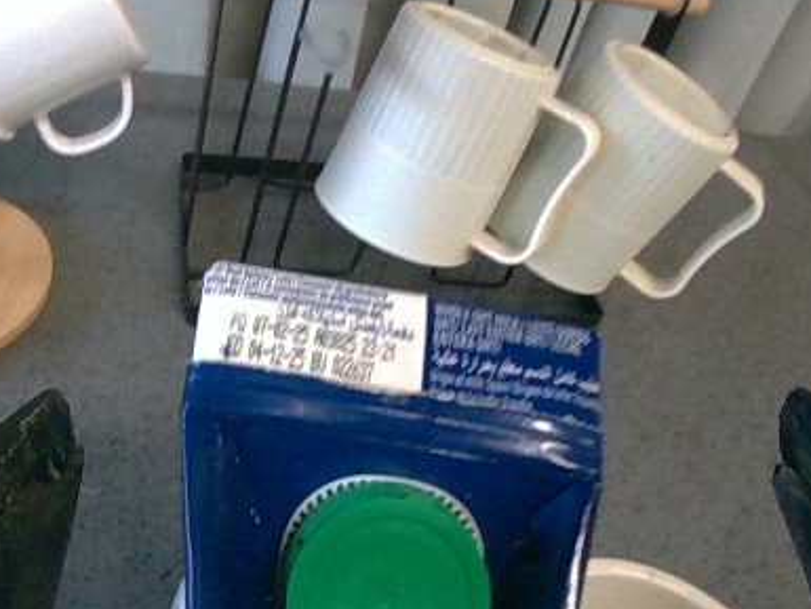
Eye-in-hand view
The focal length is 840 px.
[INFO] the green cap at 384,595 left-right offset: left 2 millimetres
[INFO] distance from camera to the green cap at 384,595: 118 millimetres
